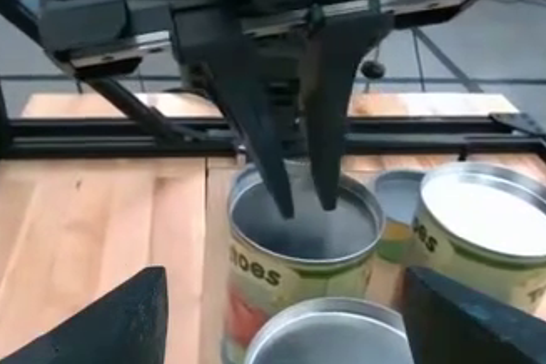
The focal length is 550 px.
Query: Along the gripper's pointing direction, how far is the fingertip plane from the near-row can at (346,231)?
Result: 11.5 cm
Query: Which way should I jog the tool to line it up with the near-row can at (346,231), left or right?
Result: right
